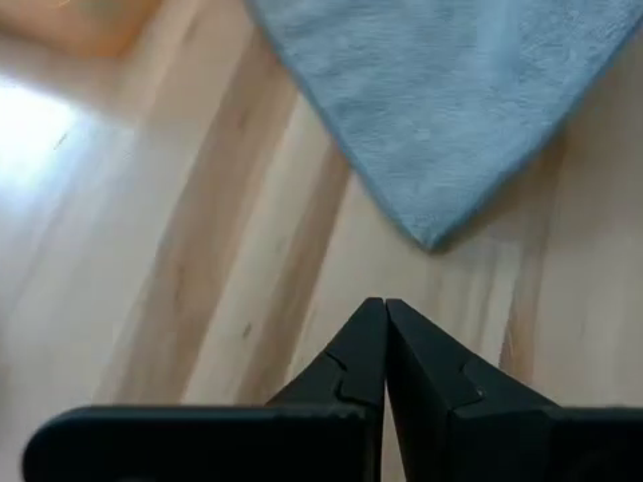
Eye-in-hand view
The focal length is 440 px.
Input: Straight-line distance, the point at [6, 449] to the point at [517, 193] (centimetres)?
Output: 27.2 centimetres.
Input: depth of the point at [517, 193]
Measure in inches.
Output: 7.9 inches.
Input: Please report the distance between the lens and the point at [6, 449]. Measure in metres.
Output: 0.214 metres.
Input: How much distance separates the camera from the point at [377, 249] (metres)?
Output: 0.208 metres.
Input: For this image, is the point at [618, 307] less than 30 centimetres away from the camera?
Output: Yes.
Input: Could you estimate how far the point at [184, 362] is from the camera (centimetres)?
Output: 21.0 centimetres.
